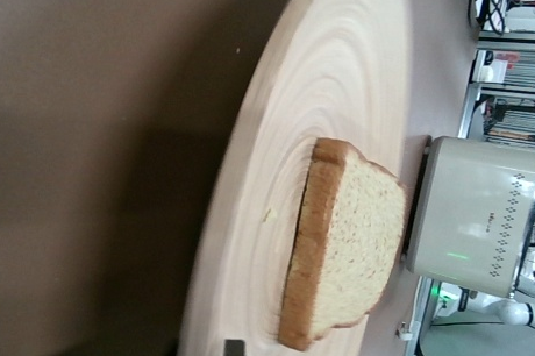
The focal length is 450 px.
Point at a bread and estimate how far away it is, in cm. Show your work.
Pixel: (347, 236)
Endpoints: (329, 329), (364, 157)
Apparent size = √((364 - 329)² + (329 - 157)²) = 176 px
True size ≈ 9.3 cm
Depth = focal length × true size / apparent size = 450 × 9.3 / 176 = 23.8 cm
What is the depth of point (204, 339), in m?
0.124
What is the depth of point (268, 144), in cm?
17.0
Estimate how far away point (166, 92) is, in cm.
15.6
